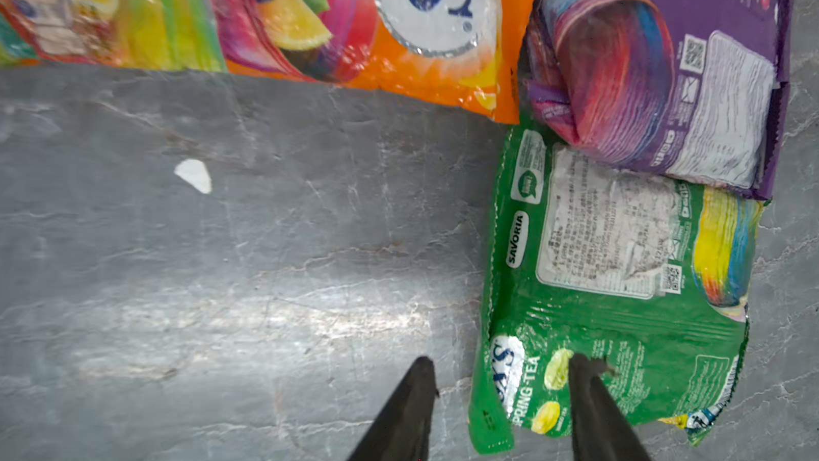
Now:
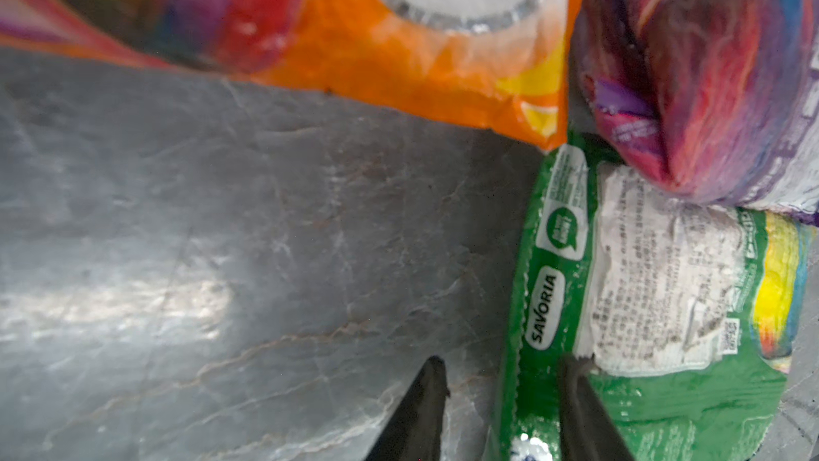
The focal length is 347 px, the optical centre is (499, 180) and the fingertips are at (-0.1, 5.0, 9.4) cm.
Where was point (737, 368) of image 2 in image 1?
[681, 306]
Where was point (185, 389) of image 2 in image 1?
[297, 272]
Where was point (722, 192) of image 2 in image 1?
[626, 152]
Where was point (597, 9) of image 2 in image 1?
[540, 44]
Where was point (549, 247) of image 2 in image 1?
[519, 197]
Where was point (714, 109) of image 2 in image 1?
[603, 95]
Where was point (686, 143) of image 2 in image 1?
[586, 117]
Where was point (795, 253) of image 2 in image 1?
[733, 219]
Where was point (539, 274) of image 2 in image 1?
[514, 216]
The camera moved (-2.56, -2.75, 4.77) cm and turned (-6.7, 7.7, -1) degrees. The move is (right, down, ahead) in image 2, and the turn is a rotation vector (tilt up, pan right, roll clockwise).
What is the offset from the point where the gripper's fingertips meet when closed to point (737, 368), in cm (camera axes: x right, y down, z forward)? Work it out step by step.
Same point in image 1: (681, 306)
Lens distortion: small
Corrected for the turn = (681, 306) rotated by (6.7, -7.7, 1) degrees = (619, 259)
Disparity in x = 619 − 737 = -118 px
Pixels from centre = 619 − 499 = 120 px
Depth = (focal length × move right − pixels from centre × move ahead) ÷ disparity = (347 × (-2.56) − 120 × 4.77) ÷ (-118) = (-888.32 − 572.4) ÷ (-118) = -1460.72 ÷ (-118) = 12.4 cm
Right of the camera ≈ 8.5 cm
Down from the camera ≈ 6.3 cm
Offset = (right, down, depth) − fingertips = (8.5, 6.3, 12.4) − (-0.1, 5.0, 9.4) = (8.6, 1.3, 3.0) cm
Is that point where the fingertips would close? no
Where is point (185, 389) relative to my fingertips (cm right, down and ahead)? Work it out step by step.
Same point in image 1: (297, 272)
Lens distortion: small
Corrected for the turn = (297, 272) rotated by (6.7, -7.7, 1) degrees = (234, 232)
Disparity in y = 232 − 389 = -157 px
Pixels from centre = 232 − 180 = 52 px
Depth = (focal length × move down − pixels from centre × move ahead) ÷ disparity = (347 × (-2.75) − 52 × 4.77) ÷ (-157) = (-954.25 − 248.04) ÷ (-157) = -1202.29 ÷ (-157) = 7.7 cm
Right of the camera ≈ -7.1 cm
Down from the camera ≈ 4.3 cm
Offset = (right, down, depth) − fingertips = (-7.1, 4.3, 7.7) − (-0.1, 5.0, 9.4) = (-7.0, -0.7, -1.7) cm
Is that point where the fingertips would close? no
